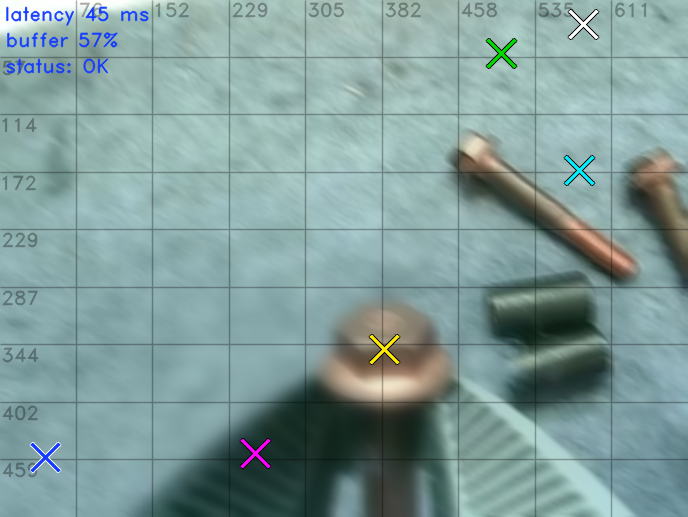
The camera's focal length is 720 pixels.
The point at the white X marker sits 0.265 m from the camera.
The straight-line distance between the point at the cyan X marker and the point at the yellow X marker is 0.176 m.
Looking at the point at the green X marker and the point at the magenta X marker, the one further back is the point at the green X marker.
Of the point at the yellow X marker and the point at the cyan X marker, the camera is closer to the point at the yellow X marker.
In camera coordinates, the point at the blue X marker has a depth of 0.270 m.
